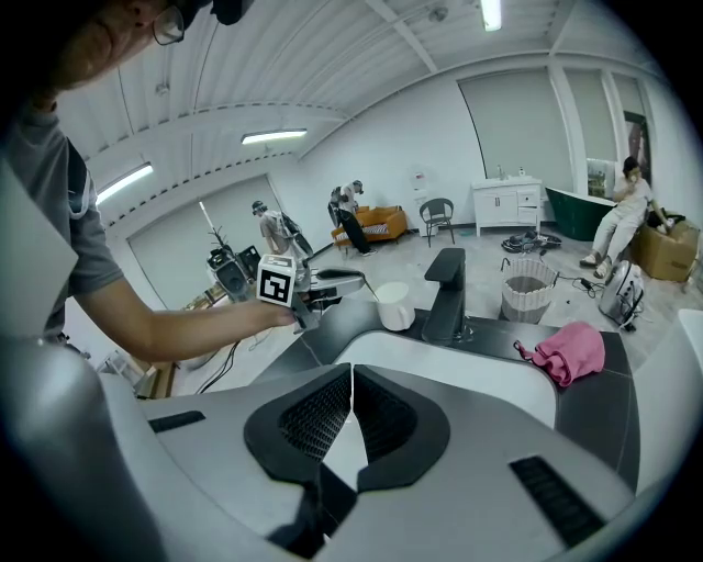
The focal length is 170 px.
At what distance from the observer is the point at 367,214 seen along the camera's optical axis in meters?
3.39

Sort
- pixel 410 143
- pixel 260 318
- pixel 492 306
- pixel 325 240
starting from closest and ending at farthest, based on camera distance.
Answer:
1. pixel 260 318
2. pixel 492 306
3. pixel 410 143
4. pixel 325 240

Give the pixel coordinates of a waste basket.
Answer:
(529, 289)

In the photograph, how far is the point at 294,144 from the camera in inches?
122.12

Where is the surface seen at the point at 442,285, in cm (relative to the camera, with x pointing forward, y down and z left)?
(25.9, 0.4, -15.0)

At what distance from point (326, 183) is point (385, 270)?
293.6 cm

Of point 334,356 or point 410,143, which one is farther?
point 410,143

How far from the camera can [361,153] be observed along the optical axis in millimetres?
2896

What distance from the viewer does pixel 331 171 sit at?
138.68 inches

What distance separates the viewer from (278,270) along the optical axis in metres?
0.26

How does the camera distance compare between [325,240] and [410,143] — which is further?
[325,240]

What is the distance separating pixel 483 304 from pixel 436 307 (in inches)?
54.71

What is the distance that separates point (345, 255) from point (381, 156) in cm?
217.3

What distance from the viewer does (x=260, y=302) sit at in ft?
1.01

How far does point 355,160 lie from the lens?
306.9cm

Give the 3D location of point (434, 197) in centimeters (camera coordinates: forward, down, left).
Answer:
(267.0, -159.1, -150.2)

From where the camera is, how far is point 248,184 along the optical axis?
3128 mm

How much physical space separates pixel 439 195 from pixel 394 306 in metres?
3.17

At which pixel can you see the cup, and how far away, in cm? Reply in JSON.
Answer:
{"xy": [393, 306], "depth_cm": 34.0}
